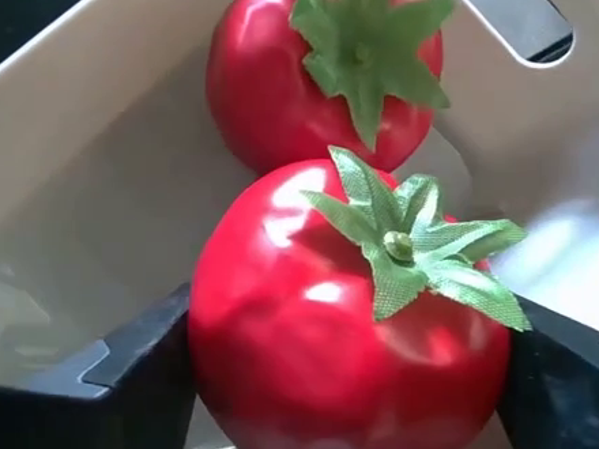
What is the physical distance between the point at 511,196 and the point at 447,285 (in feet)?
0.294

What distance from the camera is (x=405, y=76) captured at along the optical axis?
4.47 inches

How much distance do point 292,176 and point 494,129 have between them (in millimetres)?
93

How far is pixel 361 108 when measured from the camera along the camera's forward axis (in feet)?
0.362

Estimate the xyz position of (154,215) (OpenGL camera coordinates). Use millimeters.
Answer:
(-47, 3, -145)

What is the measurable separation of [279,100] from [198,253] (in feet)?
0.201

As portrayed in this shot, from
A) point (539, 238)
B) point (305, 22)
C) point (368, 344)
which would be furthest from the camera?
point (539, 238)

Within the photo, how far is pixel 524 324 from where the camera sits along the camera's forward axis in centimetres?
8.0

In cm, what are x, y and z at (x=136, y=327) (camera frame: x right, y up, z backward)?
(-2.9, -1.8, -7.9)

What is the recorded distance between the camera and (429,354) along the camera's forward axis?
74mm

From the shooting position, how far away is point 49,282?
0.438 ft

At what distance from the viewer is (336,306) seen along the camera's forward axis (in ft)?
0.243

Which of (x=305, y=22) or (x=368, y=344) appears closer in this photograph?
(x=368, y=344)

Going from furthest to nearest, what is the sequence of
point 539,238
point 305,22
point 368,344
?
point 539,238
point 305,22
point 368,344

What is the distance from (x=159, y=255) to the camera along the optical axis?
0.469 ft

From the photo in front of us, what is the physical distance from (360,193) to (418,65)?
50mm

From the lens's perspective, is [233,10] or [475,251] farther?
[233,10]

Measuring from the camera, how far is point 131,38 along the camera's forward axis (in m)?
0.117

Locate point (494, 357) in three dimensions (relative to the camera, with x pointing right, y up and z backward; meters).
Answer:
(0.036, -0.024, -0.080)

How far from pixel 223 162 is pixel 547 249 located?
10.5cm

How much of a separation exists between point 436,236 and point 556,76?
84 millimetres

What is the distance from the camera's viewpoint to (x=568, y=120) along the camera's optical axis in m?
0.133

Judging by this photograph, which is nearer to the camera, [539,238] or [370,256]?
[370,256]
